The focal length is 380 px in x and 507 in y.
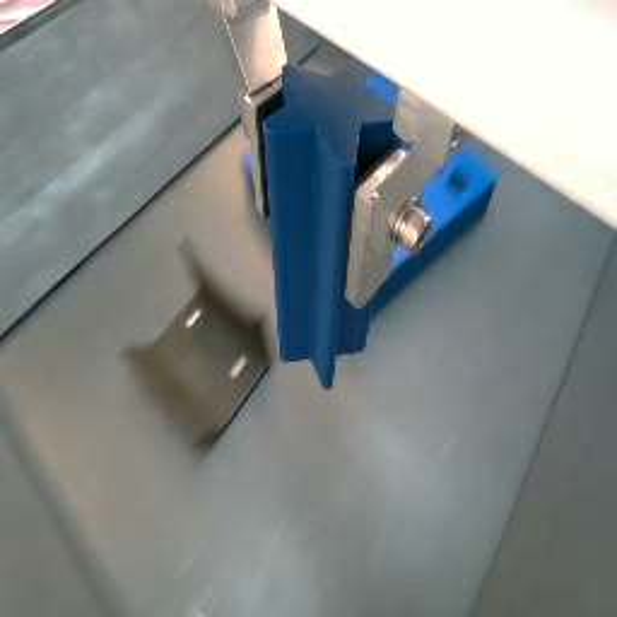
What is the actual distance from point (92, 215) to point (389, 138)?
494 millimetres

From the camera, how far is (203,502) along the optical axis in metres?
0.36

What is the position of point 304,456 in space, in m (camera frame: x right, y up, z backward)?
(0.003, -0.111, -0.374)

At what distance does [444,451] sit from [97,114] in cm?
53.1

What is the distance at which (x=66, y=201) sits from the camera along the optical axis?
1.592 ft

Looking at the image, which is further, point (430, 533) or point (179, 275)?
point (179, 275)

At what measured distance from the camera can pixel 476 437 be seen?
371mm

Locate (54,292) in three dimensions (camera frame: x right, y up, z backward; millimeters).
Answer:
(-320, 15, -482)

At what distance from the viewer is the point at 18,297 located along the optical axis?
0.46 m

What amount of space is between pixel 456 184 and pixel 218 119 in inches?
14.21

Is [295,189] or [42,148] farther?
[42,148]

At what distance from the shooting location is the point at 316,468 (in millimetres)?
368

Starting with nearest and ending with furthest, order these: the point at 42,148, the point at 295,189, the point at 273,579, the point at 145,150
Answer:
1. the point at 295,189
2. the point at 273,579
3. the point at 42,148
4. the point at 145,150

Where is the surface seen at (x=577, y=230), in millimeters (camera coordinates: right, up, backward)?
(349, 74, -471)

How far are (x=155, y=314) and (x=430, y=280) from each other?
0.33 m

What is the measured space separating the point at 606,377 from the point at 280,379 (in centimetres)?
32.2

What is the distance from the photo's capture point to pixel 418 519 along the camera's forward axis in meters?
0.34

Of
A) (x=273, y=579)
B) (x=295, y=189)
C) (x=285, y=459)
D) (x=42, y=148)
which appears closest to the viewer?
(x=295, y=189)

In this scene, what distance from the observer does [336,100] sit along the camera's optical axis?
4.90 inches

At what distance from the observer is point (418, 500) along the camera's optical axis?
35.0 centimetres

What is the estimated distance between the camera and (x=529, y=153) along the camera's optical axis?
0.06 m

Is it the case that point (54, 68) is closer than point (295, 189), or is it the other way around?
point (295, 189)

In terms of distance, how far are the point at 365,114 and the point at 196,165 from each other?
0.50 m
